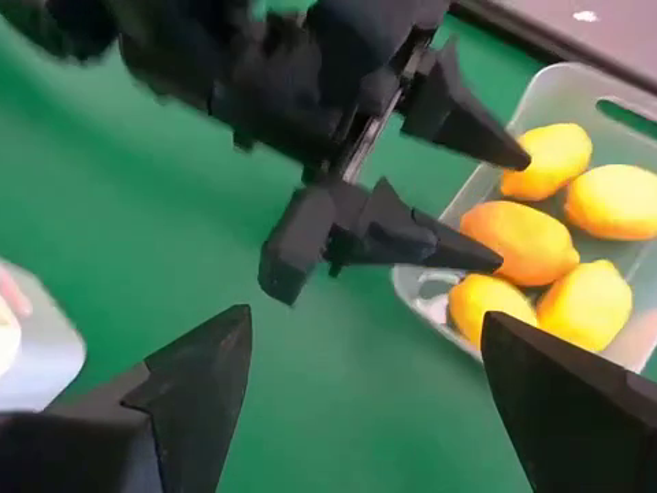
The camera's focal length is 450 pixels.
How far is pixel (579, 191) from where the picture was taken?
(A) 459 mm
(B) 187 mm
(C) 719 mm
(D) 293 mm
D
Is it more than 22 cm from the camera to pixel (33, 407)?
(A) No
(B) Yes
B
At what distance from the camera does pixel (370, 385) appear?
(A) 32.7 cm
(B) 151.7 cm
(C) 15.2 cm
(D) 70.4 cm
A
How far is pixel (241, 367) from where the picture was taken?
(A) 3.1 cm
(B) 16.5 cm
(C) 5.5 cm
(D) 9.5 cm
D
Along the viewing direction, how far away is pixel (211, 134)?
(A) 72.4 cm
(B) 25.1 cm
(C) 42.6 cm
C
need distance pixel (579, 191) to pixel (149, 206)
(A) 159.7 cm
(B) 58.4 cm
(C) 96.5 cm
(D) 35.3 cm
D
